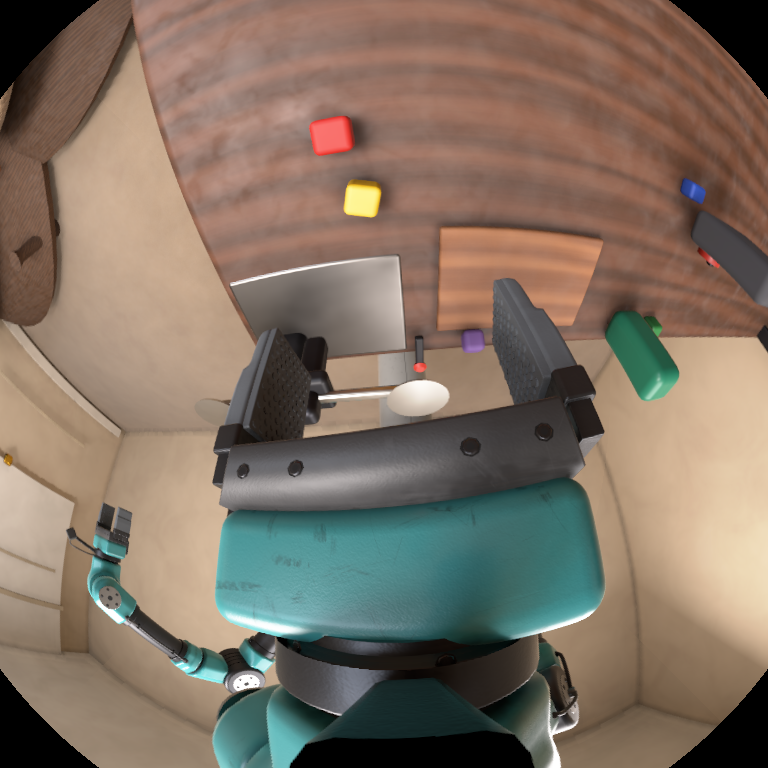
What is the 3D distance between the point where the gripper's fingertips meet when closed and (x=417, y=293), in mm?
236

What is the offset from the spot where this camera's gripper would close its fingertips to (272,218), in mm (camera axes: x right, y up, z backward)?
(-121, 152, -125)

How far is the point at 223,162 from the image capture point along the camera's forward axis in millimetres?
194

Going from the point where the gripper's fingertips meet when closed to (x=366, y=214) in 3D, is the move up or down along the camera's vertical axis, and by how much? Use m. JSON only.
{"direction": "up", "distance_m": 0.133}

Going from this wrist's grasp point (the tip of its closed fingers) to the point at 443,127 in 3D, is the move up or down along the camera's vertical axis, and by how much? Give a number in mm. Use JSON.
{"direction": "up", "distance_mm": 212}

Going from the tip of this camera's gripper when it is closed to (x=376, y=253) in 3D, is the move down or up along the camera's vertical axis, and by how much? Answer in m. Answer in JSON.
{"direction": "up", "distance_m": 0.122}

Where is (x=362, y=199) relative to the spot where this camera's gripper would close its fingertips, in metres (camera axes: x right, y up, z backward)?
(-0.022, 0.141, -0.091)

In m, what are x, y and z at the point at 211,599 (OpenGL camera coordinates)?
(-1.198, -1.496, -1.349)

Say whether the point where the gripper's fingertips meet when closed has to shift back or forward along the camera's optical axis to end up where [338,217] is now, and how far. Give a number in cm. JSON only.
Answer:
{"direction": "forward", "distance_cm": 13.2}

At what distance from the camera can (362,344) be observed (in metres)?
0.409

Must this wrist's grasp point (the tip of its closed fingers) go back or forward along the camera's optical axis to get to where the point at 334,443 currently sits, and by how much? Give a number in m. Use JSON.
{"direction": "back", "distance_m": 0.058}

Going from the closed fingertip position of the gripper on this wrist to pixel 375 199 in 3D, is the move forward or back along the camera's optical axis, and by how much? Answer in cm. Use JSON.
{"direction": "forward", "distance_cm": 9.2}

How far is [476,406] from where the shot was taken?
2017 millimetres

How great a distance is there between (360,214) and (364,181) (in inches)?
1.37

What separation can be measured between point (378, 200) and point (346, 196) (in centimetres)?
2.9

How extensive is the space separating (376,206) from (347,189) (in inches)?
1.22

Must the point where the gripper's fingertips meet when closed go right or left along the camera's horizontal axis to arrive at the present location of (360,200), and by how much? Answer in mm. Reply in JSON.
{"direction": "left", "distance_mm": 24}

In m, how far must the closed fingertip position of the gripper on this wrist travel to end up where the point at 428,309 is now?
0.253

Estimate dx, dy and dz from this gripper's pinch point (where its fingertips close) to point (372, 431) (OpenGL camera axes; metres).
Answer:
(-0.006, -0.035, 0.059)

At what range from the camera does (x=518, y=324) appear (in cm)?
8.9
